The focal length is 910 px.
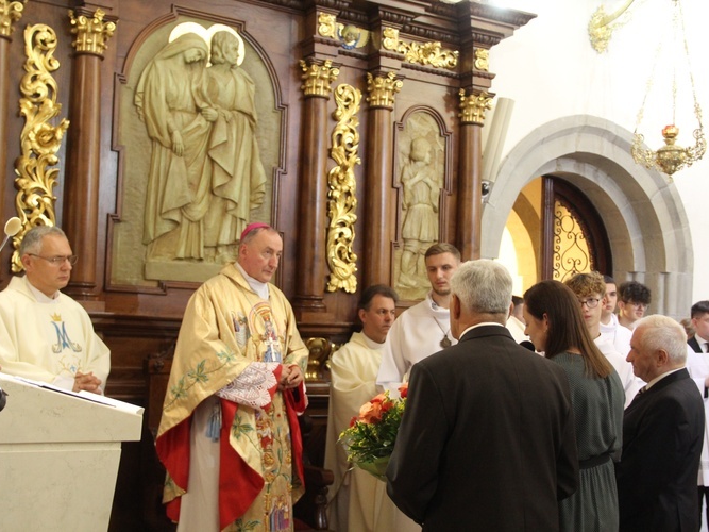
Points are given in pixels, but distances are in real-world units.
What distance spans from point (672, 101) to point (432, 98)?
339 cm

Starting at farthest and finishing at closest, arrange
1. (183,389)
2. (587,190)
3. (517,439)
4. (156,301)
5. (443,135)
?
(587,190) → (443,135) → (156,301) → (183,389) → (517,439)

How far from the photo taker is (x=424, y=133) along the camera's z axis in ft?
21.9

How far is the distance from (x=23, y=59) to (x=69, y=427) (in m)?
2.78

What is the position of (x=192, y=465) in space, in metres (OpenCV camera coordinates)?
(-0.84, 1.03, 4.68)

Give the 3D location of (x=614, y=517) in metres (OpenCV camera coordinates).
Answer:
(0.96, 0.93, 3.35)

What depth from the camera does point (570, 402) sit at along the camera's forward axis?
116 inches

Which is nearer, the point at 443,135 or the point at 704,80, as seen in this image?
the point at 443,135

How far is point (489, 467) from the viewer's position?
2.72m

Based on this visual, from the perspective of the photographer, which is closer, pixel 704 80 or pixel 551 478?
pixel 551 478

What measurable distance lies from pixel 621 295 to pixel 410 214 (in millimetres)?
1571

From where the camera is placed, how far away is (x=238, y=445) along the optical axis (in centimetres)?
462

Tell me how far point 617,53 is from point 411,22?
285cm

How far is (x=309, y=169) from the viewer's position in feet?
19.9

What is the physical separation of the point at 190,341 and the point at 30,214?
4.06 ft

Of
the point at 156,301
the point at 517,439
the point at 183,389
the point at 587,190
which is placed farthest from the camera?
the point at 587,190

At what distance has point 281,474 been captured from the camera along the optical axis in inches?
192

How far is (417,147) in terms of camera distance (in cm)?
660

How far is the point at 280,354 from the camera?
504 centimetres

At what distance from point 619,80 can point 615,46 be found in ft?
1.03

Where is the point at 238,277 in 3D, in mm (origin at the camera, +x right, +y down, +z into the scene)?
(-643, 62, 5019)

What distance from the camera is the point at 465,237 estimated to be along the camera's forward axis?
6.68 m

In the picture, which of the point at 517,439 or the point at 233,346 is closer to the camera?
the point at 517,439
